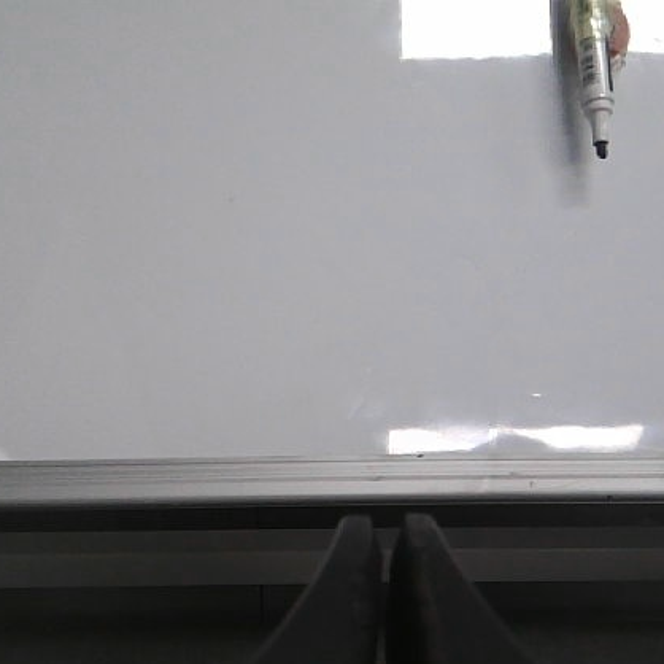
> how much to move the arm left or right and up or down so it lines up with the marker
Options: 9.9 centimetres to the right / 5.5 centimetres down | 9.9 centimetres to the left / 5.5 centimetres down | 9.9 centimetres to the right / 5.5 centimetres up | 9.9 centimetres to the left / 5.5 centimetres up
9.9 centimetres to the right / 5.5 centimetres up
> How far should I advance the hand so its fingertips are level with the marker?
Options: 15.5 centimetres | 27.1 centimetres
27.1 centimetres
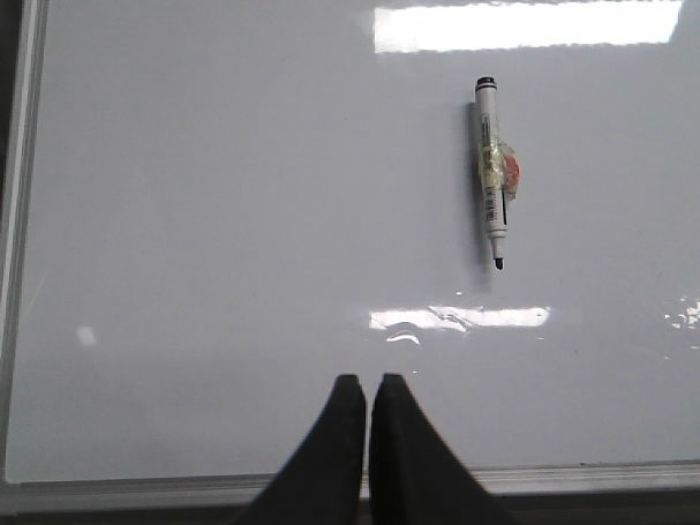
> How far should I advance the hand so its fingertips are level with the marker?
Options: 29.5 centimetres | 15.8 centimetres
29.5 centimetres
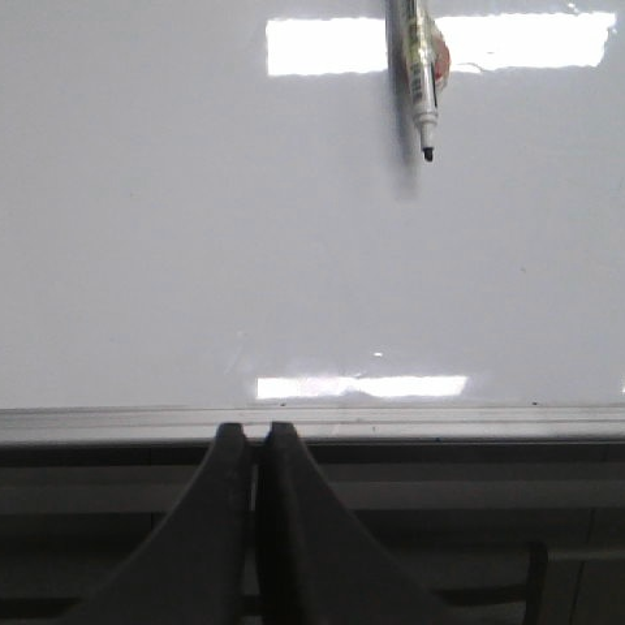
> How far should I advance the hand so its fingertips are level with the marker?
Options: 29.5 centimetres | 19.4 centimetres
29.5 centimetres
